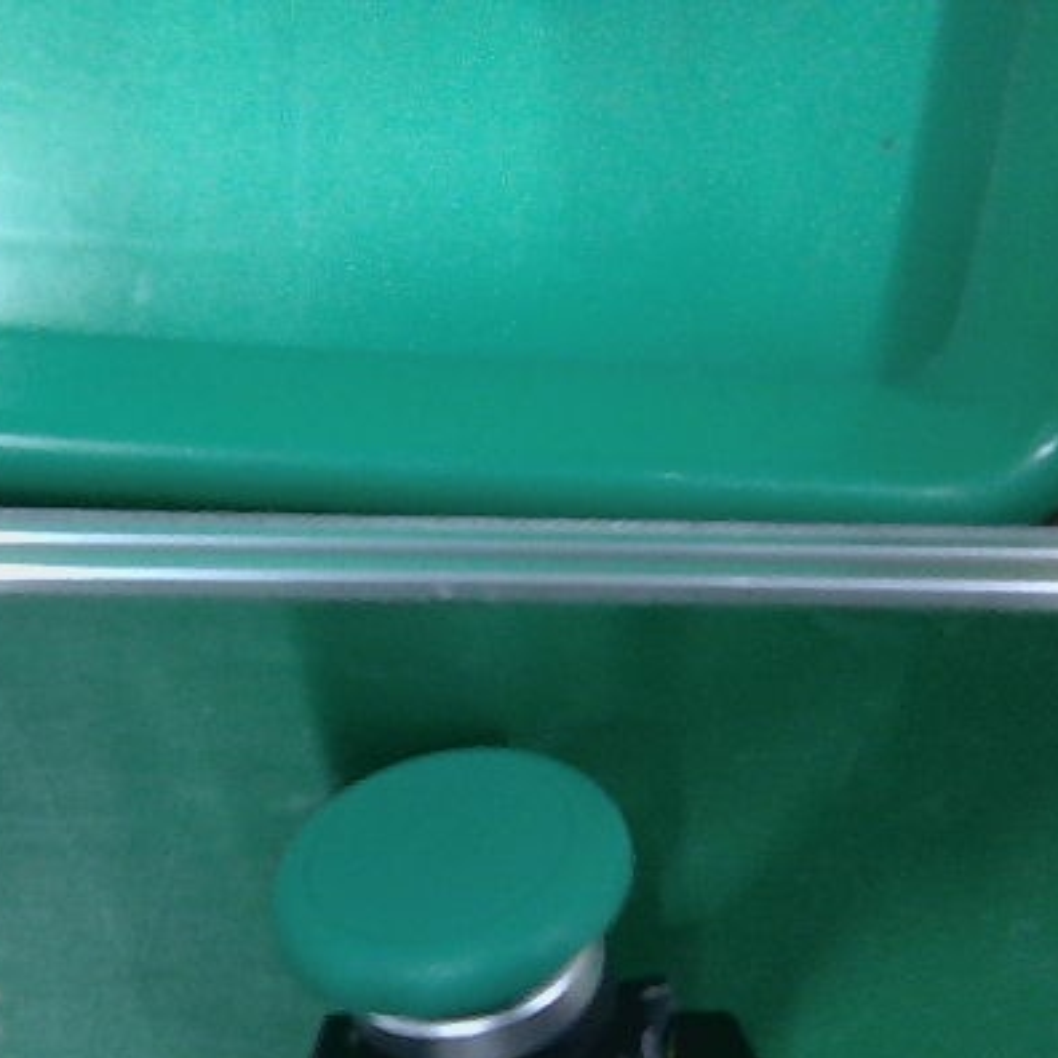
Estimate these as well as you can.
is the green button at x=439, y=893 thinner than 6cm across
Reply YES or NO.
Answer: YES
